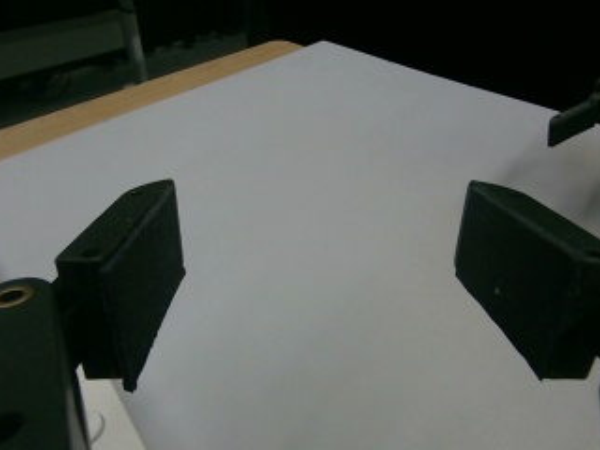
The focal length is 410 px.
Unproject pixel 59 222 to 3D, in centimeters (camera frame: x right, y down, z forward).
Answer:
(-19.3, -0.2, 31.9)

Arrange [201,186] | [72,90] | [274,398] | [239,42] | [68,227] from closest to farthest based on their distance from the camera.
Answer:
[274,398] < [68,227] < [201,186] < [72,90] < [239,42]

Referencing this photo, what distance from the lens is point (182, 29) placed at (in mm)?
2214

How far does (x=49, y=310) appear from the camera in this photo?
66 mm

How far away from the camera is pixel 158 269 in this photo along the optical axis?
94 millimetres

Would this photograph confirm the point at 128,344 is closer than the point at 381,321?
Yes

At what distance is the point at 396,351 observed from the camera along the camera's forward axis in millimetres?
251

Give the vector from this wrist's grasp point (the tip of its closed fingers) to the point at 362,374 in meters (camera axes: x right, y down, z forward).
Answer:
(0.029, 0.085, 0.126)

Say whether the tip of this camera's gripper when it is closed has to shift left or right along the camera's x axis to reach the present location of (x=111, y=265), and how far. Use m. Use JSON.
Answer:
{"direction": "left", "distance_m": 0.041}

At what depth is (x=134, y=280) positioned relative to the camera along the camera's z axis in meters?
0.081

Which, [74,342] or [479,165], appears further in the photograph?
[479,165]

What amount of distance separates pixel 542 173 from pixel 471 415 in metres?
0.288

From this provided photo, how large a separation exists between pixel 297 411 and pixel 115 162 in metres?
0.289

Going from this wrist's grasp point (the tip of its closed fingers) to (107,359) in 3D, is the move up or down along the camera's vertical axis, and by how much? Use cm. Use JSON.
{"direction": "down", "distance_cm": 2.4}

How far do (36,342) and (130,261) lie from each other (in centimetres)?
2.4

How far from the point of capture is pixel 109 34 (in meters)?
1.680

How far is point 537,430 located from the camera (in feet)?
0.719

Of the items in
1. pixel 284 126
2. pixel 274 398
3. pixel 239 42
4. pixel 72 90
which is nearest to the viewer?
pixel 274 398

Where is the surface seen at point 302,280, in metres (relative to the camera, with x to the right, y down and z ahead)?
(0.002, 0.039, 0.289)

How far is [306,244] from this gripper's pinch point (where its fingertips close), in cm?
20.6

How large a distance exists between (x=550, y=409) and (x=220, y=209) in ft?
0.866

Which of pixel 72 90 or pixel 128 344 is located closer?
pixel 128 344

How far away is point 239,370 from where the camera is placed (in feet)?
0.772

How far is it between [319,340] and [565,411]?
0.142m

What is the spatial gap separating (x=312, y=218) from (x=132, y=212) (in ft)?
0.839

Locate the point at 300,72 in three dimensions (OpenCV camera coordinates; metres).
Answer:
(0.001, -0.219, 0.582)

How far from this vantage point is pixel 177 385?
22.6 cm
